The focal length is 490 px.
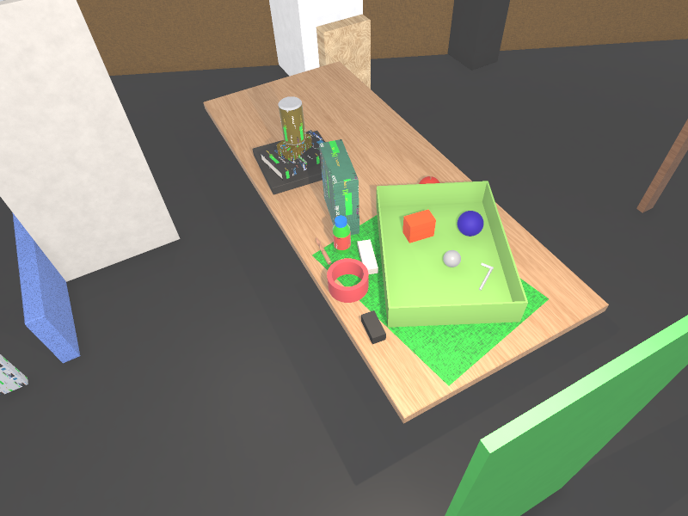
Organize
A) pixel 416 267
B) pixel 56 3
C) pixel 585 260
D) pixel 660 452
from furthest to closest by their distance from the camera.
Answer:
pixel 585 260
pixel 660 452
pixel 56 3
pixel 416 267

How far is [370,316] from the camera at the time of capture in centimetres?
109.8

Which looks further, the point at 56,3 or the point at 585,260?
the point at 585,260

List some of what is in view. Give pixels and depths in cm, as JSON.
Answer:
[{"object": "ball", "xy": [451, 258], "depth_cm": 117.9}, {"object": "block", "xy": [419, 225], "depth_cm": 122.9}]

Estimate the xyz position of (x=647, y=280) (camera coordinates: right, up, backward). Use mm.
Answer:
(1386, -104, -2222)

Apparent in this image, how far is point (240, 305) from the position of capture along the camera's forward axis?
87.58 inches

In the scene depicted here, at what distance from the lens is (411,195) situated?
133.4 centimetres

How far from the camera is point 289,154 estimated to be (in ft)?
4.64

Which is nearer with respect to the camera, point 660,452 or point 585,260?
point 660,452

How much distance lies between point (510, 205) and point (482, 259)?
148.1 cm

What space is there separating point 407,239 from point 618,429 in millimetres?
726

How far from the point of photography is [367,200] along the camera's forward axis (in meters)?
1.38

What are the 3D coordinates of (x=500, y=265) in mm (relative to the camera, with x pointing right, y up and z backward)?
(390, -18, -1207)

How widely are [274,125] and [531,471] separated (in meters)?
1.27

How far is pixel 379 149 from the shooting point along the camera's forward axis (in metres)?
1.54

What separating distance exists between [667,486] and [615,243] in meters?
1.13

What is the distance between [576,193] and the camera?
2620 mm

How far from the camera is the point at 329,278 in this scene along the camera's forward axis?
1.15 metres
